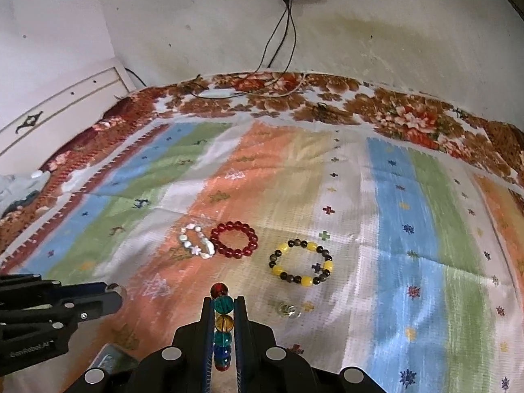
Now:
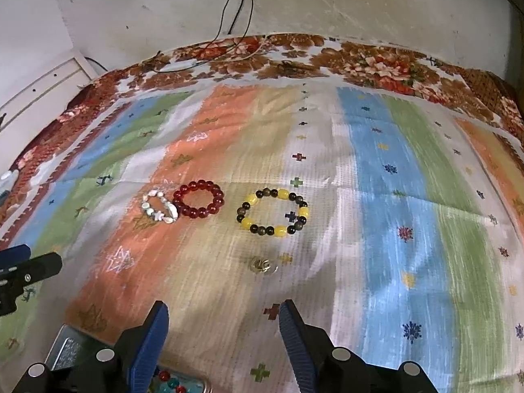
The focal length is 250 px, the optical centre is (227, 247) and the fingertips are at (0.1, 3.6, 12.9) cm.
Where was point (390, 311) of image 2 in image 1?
[391, 359]
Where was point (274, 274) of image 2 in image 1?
[297, 318]
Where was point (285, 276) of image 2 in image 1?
[307, 321]
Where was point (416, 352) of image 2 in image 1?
out of view
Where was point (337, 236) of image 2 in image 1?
[355, 290]
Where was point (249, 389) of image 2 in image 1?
out of view
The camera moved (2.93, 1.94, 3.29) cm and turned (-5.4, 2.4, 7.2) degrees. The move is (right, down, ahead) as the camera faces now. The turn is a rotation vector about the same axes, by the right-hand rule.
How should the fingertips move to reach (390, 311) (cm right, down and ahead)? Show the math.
Match in image 1: (391, 359)
Lens distortion: too large to triangulate
Depth by eye: about 19.4 cm
Right of the camera: about 15.4 cm
Down from the camera: about 6.0 cm
From the fingertips = (right, down, depth) - fingertips = (15.4, 6.0, 19.4) - (0.1, 3.6, 12.9) = (15.3, 2.4, 6.5) cm
Between the fingers? no
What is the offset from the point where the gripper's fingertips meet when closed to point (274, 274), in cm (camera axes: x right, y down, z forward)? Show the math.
Match in image 1: (297, 318)
Lens distortion: too large to triangulate
Depth by eye: about 24.5 cm
Right of the camera = (x - centre x) * depth / focal length = (274 - 227) * 24.5 / 250 = 4.6 cm
Down from the camera = (y - centre y) * depth / focal length = (274 - 247) * 24.5 / 250 = 2.6 cm
From the fingertips = (right, down, depth) - fingertips = (4.6, 2.6, 24.5) - (0.1, 3.6, 12.9) = (4.5, -1.0, 11.6) cm
Between the fingers? no
